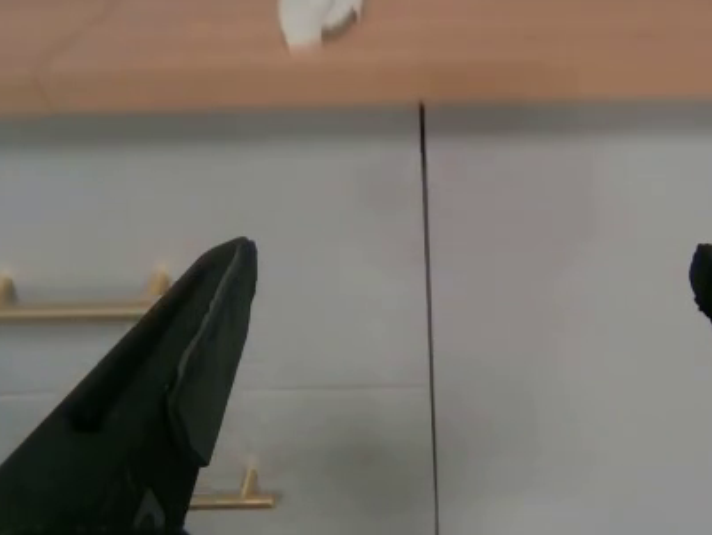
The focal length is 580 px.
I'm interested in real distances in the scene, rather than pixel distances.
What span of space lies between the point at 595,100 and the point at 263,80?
0.146 meters

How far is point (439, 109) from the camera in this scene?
0.856ft

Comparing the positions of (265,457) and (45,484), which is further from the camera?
(265,457)

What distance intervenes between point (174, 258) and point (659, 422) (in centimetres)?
38.6

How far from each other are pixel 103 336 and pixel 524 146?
0.288 m

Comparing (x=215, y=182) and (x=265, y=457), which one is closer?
(x=215, y=182)

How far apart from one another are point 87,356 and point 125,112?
0.668ft

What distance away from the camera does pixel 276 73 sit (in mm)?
256

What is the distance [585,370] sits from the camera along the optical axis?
1.318ft

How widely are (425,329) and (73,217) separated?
0.207m

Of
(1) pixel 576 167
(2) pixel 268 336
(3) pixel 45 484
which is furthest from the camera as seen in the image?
(2) pixel 268 336

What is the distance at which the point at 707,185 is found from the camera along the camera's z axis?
27.9 centimetres

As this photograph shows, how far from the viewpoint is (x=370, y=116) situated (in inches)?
10.48

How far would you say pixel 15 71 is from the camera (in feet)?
0.881

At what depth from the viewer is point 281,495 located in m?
0.564

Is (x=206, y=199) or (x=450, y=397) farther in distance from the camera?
(x=450, y=397)

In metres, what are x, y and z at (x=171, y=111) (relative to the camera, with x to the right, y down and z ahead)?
(-0.079, -0.068, 0.268)

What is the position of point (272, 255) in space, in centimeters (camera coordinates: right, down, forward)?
(-4.5, -0.7, 33.4)

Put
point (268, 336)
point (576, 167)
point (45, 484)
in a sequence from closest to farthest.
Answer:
1. point (45, 484)
2. point (576, 167)
3. point (268, 336)

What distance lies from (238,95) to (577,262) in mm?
202

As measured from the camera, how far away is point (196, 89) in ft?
0.861

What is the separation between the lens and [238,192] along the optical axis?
30.3 cm

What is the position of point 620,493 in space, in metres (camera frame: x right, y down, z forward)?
(0.259, 0.221, 0.539)
